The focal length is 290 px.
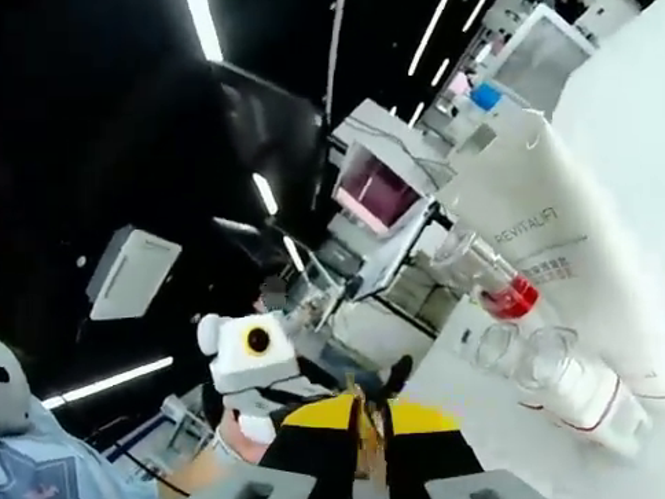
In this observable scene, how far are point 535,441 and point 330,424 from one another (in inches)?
7.67

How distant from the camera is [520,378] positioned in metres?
0.09

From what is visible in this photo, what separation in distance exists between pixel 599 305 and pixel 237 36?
9.728 feet

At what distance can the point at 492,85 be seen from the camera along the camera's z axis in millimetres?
907

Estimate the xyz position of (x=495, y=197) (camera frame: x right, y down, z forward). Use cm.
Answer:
(5.3, -1.8, 8.3)

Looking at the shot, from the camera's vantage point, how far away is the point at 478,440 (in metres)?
0.21

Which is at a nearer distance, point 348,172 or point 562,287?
point 562,287

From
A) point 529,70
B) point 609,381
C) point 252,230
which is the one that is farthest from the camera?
point 252,230

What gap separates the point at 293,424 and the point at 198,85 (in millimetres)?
2652

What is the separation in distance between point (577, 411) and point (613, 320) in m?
0.04

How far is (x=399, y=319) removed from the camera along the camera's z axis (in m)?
1.71

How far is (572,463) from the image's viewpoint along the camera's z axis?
101 mm

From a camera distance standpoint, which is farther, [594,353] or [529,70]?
[529,70]

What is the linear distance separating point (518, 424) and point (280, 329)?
234 mm

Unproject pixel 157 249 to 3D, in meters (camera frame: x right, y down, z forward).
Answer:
(-1.583, -0.022, 2.269)

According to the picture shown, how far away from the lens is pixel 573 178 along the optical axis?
2.16 inches

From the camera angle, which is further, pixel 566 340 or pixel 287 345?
pixel 287 345

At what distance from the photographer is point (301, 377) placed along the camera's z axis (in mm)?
253

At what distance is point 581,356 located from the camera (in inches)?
2.96

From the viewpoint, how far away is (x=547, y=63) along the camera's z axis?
69.6 centimetres

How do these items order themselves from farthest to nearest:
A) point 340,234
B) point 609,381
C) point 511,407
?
point 340,234
point 511,407
point 609,381

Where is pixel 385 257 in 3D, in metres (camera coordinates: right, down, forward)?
(0.141, 0.022, 0.765)

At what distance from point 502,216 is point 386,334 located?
1.73m
